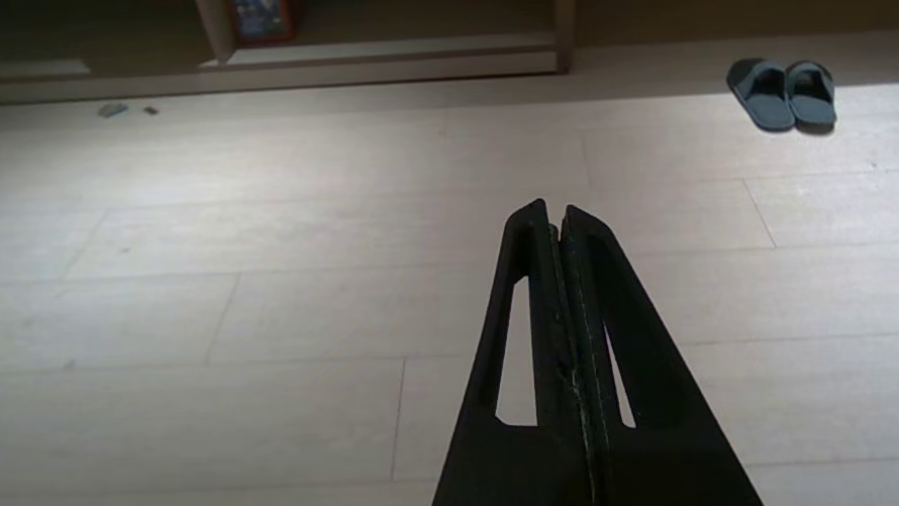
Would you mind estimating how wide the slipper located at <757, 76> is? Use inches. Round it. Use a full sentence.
To fit around the slipper located at <757, 76>, the fingers should spread 4 inches.

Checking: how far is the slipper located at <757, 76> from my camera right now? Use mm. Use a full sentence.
The estimated depth of the slipper located at <757, 76> from the camera is 1398 millimetres.

